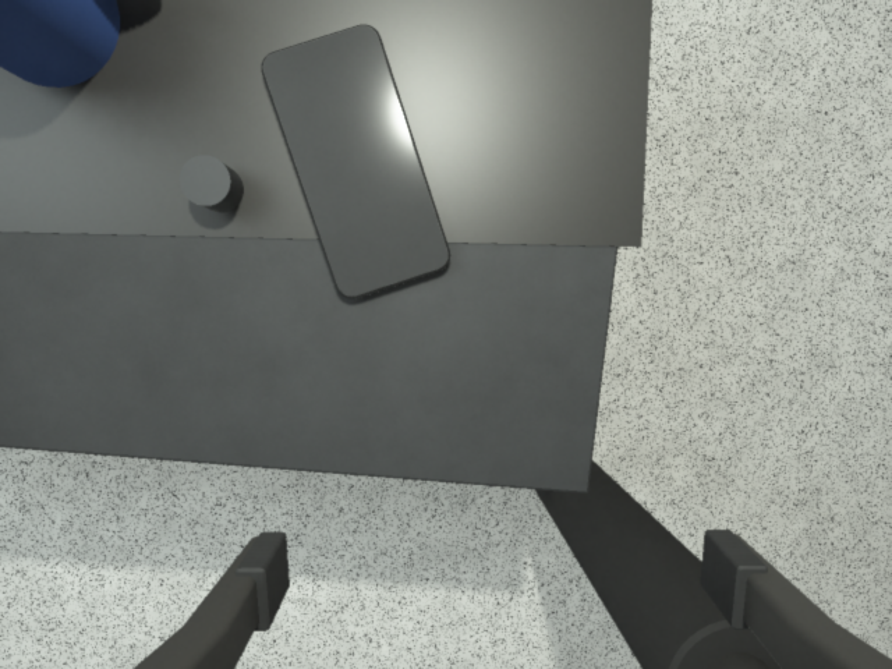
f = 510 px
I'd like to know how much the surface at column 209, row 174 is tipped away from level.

0°

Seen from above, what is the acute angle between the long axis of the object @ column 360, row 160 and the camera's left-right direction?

72°

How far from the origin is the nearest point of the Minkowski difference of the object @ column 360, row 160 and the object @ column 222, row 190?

3.3 cm

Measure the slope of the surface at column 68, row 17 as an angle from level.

90°

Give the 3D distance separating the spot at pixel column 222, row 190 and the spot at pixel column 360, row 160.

8.0 cm

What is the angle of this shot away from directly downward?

5°

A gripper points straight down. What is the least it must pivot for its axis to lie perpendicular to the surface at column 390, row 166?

0°

